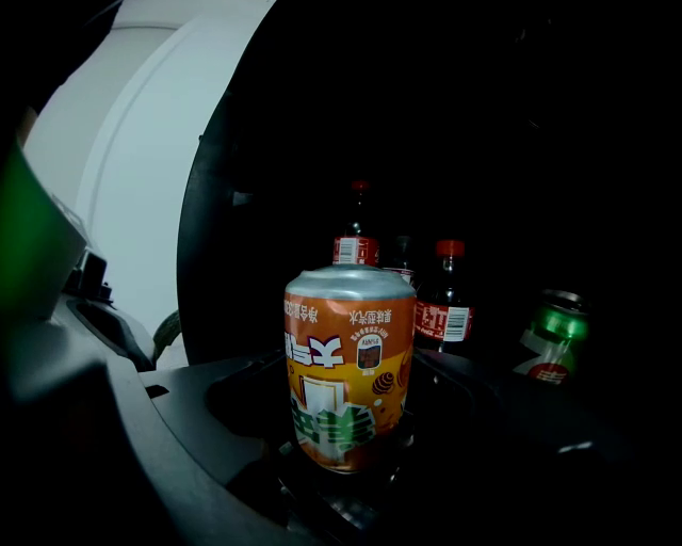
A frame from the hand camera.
In camera coordinates, the fridge stand cola bottles @ (357, 249) has a depth of 17.9 cm.
In this image, the depth of the orange can @ (347, 367) is roughly 5.3 cm.
The depth of the spot at (377, 340) is 5.5 cm.
The spot at (353, 397) and the spot at (454, 240) differ in depth, and the closer of them is the spot at (353, 397).
Of the spot at (299, 319) and the spot at (452, 249), the lower depth value goes to the spot at (299, 319).
Looking through the camera, the spot at (440, 319) is about 13.0 cm away.
